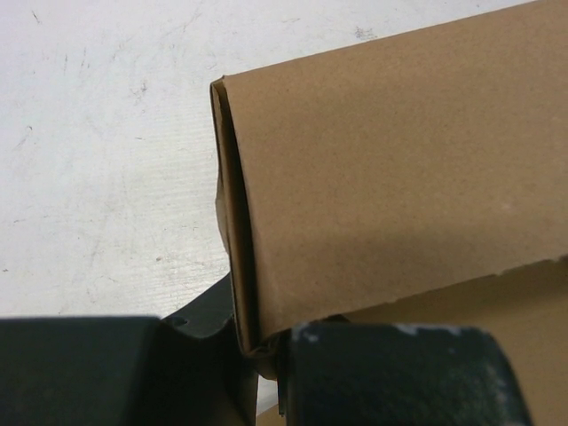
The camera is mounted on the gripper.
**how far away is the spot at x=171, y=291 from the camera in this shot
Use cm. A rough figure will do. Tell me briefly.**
Looking through the camera, the spot at x=171, y=291 is about 24 cm away.

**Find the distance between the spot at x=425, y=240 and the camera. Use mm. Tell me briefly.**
The estimated depth of the spot at x=425, y=240 from the camera is 73 mm.

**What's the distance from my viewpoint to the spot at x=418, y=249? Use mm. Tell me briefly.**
In camera coordinates, the spot at x=418, y=249 has a depth of 72 mm.

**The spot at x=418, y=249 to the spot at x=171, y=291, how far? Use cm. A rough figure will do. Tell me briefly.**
The 3D distance between the spot at x=418, y=249 and the spot at x=171, y=291 comes to 20 cm.

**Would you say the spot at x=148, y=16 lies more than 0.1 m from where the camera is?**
Yep

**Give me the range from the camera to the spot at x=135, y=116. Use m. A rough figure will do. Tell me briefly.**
The depth of the spot at x=135, y=116 is 0.28 m.

